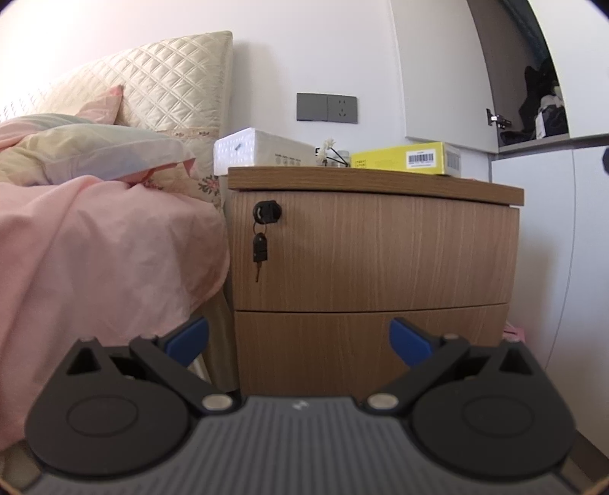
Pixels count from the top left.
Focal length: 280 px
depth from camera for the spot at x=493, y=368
2.5 inches
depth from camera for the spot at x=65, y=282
5.3 inches
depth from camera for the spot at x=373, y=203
12.3 inches
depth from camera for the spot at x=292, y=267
12.8 inches
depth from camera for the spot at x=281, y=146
14.4 inches
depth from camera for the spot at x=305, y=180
11.8 inches
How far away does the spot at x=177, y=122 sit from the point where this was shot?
22.2 inches
